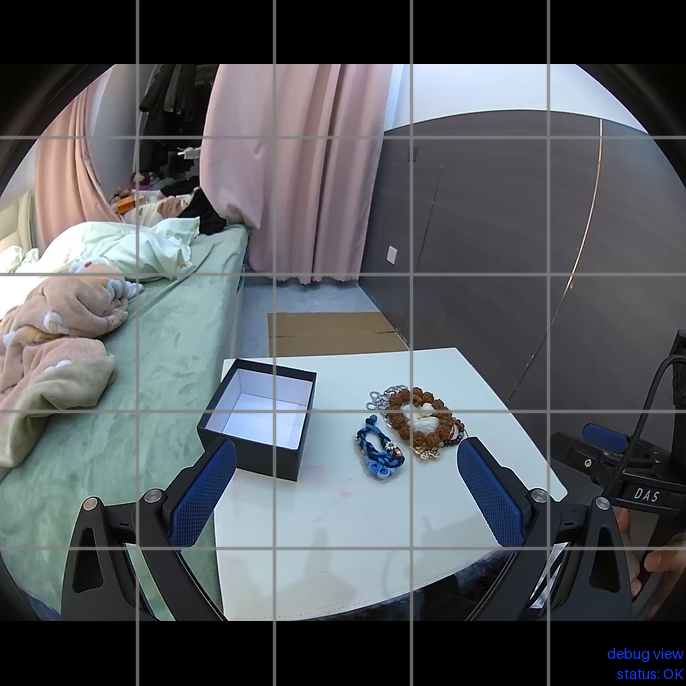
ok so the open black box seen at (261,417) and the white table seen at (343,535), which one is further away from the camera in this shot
The open black box.
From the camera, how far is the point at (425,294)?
114 centimeters.
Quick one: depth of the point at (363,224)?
156 centimeters.
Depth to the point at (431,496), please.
26 centimeters.
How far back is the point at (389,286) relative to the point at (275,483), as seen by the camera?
120 centimeters.
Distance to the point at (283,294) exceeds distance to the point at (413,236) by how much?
45 centimeters.
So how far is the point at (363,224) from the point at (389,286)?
50 centimeters.
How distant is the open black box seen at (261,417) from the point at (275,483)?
9 centimeters.
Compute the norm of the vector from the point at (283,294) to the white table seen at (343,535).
158 centimeters.
